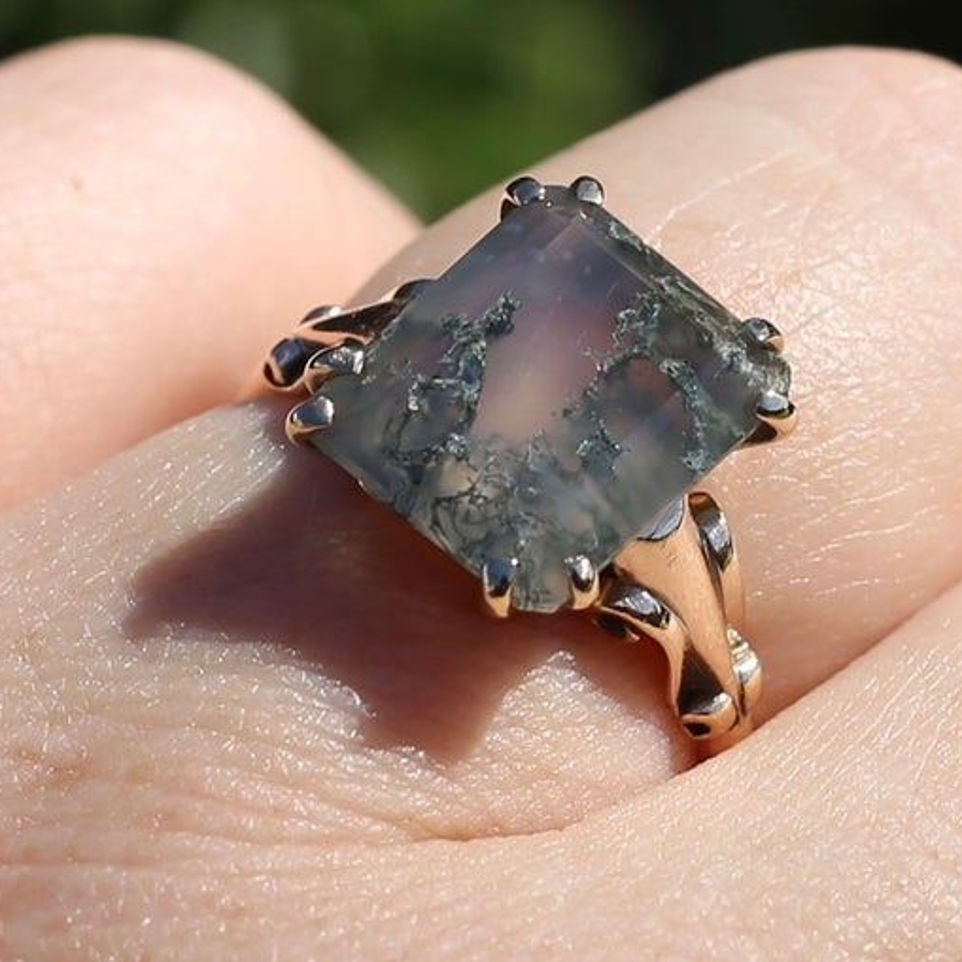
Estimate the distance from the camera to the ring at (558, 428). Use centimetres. Approximately 12.0 centimetres
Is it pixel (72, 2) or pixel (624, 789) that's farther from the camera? Pixel (72, 2)
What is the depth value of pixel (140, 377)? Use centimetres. Approximately 13.5 centimetres
